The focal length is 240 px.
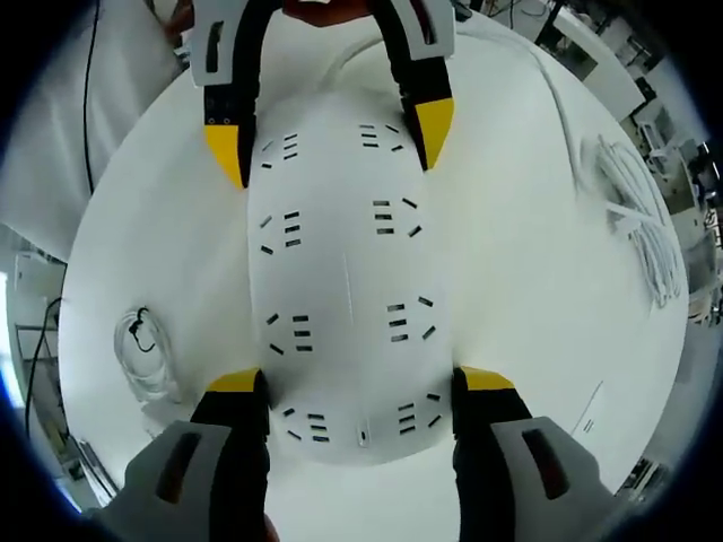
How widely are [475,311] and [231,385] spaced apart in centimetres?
12.9

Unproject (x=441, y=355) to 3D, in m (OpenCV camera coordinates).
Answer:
(0.036, 0.038, 0.099)

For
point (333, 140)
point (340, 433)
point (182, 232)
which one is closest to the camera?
point (340, 433)

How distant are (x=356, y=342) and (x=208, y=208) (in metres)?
0.129

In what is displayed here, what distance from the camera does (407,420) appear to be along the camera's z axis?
0.291ft

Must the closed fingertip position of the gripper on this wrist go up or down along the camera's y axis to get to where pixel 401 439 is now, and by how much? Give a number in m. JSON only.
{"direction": "down", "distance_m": 0.020}

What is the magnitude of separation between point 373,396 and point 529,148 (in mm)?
206

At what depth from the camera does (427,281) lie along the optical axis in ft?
0.342

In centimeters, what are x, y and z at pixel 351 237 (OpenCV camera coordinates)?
(-0.4, -1.4, 10.1)

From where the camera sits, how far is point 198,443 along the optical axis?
4.3 centimetres

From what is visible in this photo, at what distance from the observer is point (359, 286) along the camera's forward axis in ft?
0.321

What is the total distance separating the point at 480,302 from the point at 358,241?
80 millimetres

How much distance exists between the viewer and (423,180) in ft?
0.379

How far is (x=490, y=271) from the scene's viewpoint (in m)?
0.127

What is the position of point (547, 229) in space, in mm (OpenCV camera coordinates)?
(133, -30, 131)

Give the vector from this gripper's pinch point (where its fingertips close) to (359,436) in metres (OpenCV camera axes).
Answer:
(-0.012, 0.016, -0.043)

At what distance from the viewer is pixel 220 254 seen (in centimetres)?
12.8

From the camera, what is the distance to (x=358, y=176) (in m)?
0.107

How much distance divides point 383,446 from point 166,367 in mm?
147

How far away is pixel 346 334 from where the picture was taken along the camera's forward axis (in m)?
0.094

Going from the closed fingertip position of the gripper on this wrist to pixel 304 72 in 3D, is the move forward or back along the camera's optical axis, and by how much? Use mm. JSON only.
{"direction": "forward", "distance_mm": 20}

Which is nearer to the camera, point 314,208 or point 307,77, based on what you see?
point 314,208

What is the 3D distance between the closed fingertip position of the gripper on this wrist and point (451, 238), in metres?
0.084

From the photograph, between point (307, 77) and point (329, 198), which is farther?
point (307, 77)

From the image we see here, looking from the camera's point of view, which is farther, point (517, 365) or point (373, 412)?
point (517, 365)

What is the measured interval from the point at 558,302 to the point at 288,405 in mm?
179

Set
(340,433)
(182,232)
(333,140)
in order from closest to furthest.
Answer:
(340,433)
(333,140)
(182,232)
